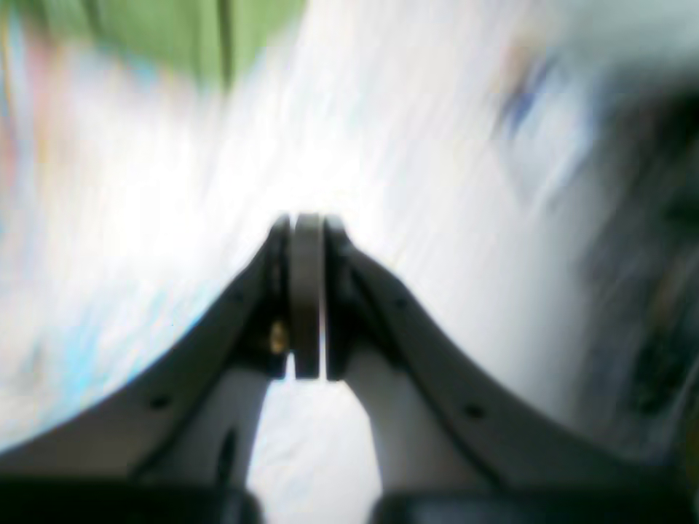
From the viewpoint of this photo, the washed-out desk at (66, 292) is 0.204 metres away.
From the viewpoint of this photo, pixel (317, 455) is 0.340 metres away.
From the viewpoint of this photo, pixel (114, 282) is 0.221 metres away.
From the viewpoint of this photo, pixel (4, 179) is 0.184 metres away.
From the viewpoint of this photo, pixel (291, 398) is 0.317 metres away.
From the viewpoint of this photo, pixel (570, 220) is 0.742 metres away.
